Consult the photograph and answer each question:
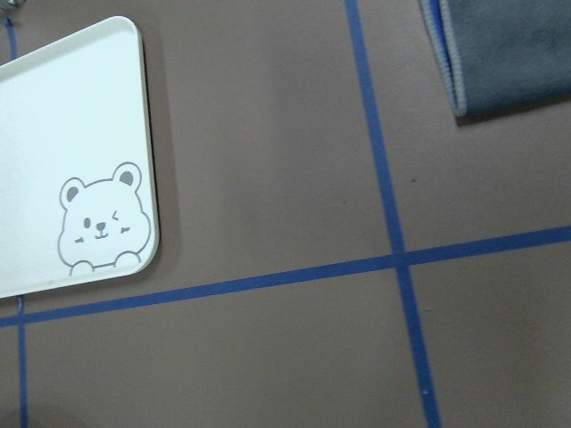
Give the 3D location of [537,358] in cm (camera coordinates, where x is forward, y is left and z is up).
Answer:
(26.7, -16.3, -9.5)

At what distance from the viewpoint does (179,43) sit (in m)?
0.404

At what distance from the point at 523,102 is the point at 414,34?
98mm

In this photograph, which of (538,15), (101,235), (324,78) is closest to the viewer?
(538,15)

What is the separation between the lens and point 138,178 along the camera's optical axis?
15.77 inches

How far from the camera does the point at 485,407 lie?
0.274 metres

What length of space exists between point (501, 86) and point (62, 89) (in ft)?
1.417

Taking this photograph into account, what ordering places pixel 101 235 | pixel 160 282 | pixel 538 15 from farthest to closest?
1. pixel 101 235
2. pixel 160 282
3. pixel 538 15

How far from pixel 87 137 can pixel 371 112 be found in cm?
29.4

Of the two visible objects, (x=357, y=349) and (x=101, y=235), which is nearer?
(x=357, y=349)

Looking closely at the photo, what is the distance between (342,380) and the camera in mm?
308

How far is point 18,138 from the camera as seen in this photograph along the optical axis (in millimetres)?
467

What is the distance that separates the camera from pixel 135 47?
0.423 m

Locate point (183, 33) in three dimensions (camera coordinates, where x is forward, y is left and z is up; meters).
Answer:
(0.403, 0.101, 0.176)

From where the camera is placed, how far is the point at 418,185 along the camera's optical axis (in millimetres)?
307

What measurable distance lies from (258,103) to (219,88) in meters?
0.045

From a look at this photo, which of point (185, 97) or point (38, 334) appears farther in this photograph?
point (38, 334)

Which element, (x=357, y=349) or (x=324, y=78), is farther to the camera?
(x=324, y=78)

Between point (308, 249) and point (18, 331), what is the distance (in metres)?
0.329

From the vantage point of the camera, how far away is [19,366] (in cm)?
42.5

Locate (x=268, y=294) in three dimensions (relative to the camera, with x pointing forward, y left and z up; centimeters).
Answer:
(33.8, 1.5, -6.7)

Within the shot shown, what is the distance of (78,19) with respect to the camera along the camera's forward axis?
459 millimetres

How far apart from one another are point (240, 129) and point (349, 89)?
0.101 m
